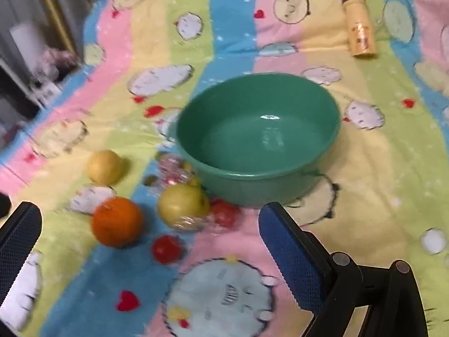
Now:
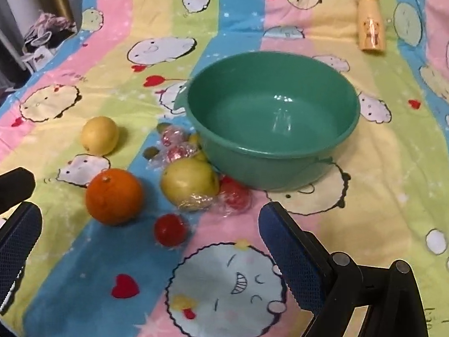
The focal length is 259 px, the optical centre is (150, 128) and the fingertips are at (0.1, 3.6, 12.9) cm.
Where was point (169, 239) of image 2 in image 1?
[166, 258]
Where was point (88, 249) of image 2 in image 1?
[96, 270]
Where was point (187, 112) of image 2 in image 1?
[177, 143]
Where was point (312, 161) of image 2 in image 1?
[298, 176]
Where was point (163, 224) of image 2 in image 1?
[160, 244]
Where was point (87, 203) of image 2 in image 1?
[93, 229]
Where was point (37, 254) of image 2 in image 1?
[51, 276]
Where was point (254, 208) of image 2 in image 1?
[244, 225]
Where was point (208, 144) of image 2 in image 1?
[198, 171]
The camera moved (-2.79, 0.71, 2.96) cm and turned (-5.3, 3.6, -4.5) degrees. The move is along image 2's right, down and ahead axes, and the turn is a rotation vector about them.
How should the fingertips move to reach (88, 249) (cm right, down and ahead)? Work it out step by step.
Same point in image 1: (96, 270)
Lens distortion: too large to triangulate
Depth: about 25.1 cm
Right of the camera: about -6.6 cm
Down from the camera: about 13.1 cm
Offset = (right, down, depth) - fingertips = (-6.6, 13.1, 25.1) - (0.1, 3.6, 12.9) = (-6.7, 9.5, 12.2) cm
Would the fingertips close on that exact spot? no
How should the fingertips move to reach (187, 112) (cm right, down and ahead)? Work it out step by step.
Same point in image 1: (177, 143)
Lens distortion: small
Without the rotation = (177, 143) rotated by (5.3, -3.6, 4.5) degrees = (160, 120)
Shift in x = 160 - 187 = -27 px
Pixels from centre = 160 - 150 = 10 px
Depth = (focal length * move right - pixels from centre * move ahead) / shift = (259 * (-2.79) - 10 * 2.96) / (-27) = (-722.61 - 29.6) / (-27) = -752.21 / (-27) = 27.9 cm
Right of the camera = (x - centre x) * depth / focal length = (187 - 150) * 27.9 / 259 = 4.0 cm
Down from the camera = (y - centre y) * depth / focal length = (112 - 128) * 27.9 / 259 = -1.7 cm
Offset = (right, down, depth) - fingertips = (4.0, -1.7, 27.9) - (0.1, 3.6, 12.9) = (3.9, -5.3, 15.0) cm
Would the fingertips close on that exact spot? no
